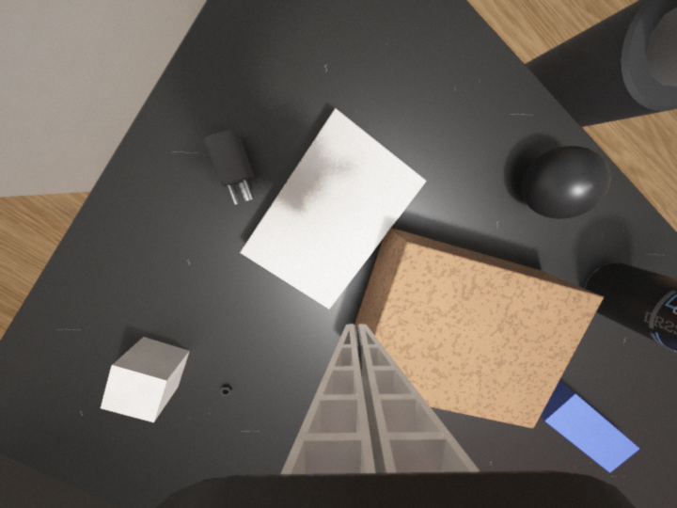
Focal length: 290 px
Depth to the block located at [587, 428], please. Give it in m. Answer in JSON.
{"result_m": 0.309}
Depth to the box located at [333, 211], please. Give it in m. Answer in JSON.
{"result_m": 0.234}
Depth to the charger located at [230, 162], please. Give it in m. Answer in JSON.
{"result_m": 0.215}
Depth to the nut located at [226, 392], please. Give it in m. Answer in JSON.
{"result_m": 0.297}
Depth to the cube located at [144, 379], please. Give it in m. Answer in JSON.
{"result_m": 0.242}
